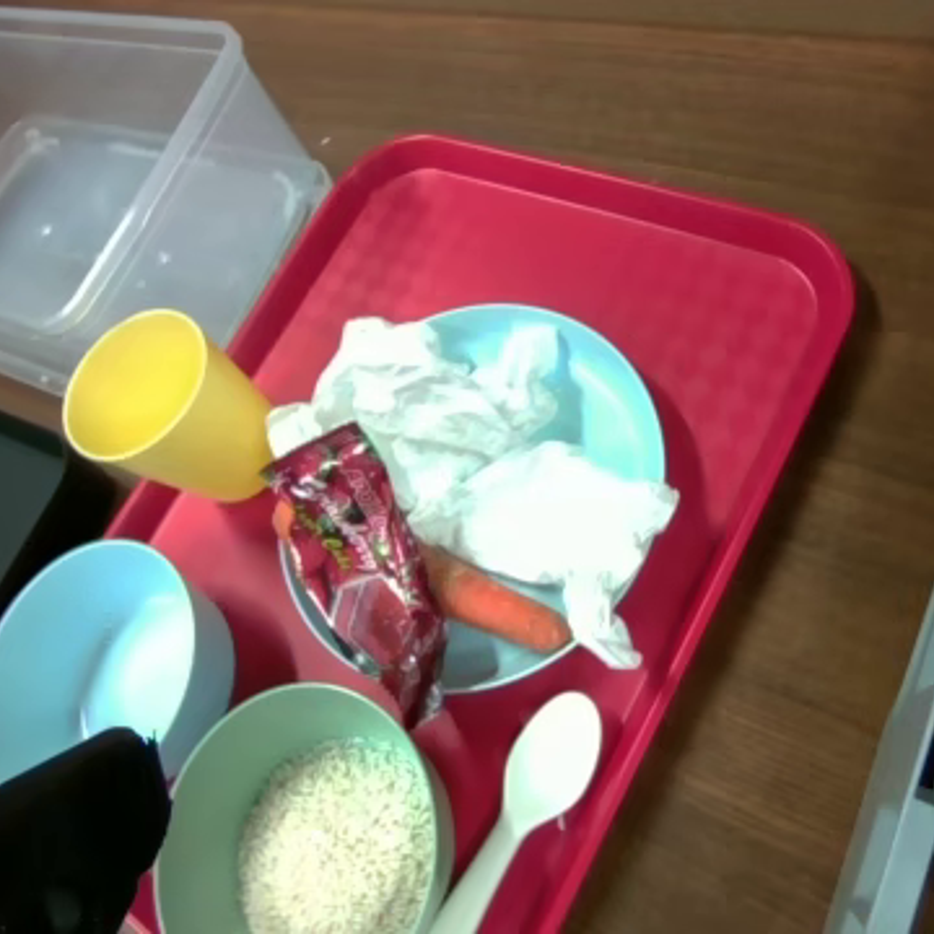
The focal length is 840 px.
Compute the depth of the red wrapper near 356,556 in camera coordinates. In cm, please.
Around 35.7 cm.
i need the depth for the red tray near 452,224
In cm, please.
Around 46.5 cm.
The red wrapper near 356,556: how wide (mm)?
Around 49 mm.
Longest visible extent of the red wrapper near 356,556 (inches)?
Around 4.7 in.
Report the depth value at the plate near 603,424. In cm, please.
Around 38.2 cm.
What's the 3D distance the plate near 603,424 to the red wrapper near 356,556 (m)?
Around 0.123 m.
